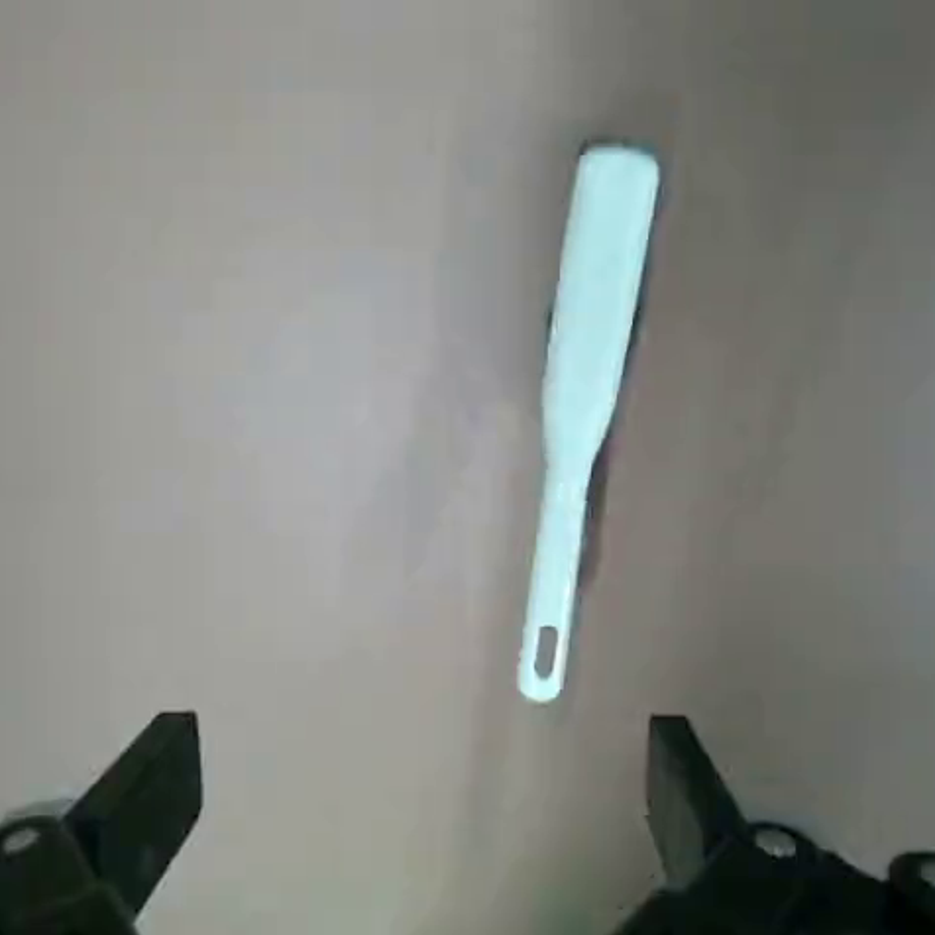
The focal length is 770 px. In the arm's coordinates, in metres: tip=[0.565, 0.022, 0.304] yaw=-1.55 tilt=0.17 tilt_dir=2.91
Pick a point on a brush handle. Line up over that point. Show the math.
Brush handle: pixel (558, 543)
Where the gripper would land: (485, 415)
Offset right in the image ≈ 0.041 m
Offset up in the image ≈ -0.058 m
Image right, in the arm's axes = (cos(yaw), sin(yaw)) = (cos(-1.55), sin(-1.55)) = (0.021, -1.000)
Image up, in the arm's axes = (-sin(yaw), cos(yaw)) = (1.000, 0.021)
Move = offset right × image right + offset up × image up = 0.041 × (0.021, -1.000) + (-0.058) × (1.000, 0.021) = (-0.057, -0.042) m
Goal = tip + move = (0.565, 0.022) + (-0.057, -0.042) = (0.508, -0.020) m
Length of the move = √((-0.057)² + (-0.042)²) = 0.071 m
Already lined up (within 0.02 m)? 0.071 ≥ 0.02, so no
